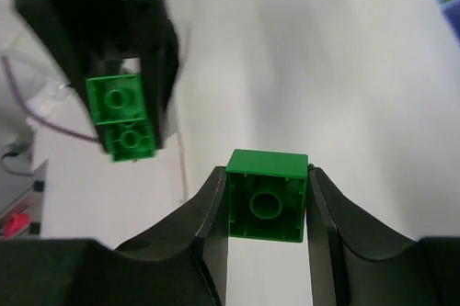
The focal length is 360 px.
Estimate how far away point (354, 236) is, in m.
0.078
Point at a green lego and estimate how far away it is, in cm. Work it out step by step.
Location: (266, 183)
Endpoints: (262, 238), (268, 151)
Apparent span = sqrt((268 - 262)^2 + (238 - 151)^2) = 87 px
Real span: about 3.4 cm
Distance from the camera = focal length * real span / apparent span = 360 * 3.4 / 87 = 14.1 cm
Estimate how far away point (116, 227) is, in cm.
65.8
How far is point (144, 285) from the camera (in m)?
0.048
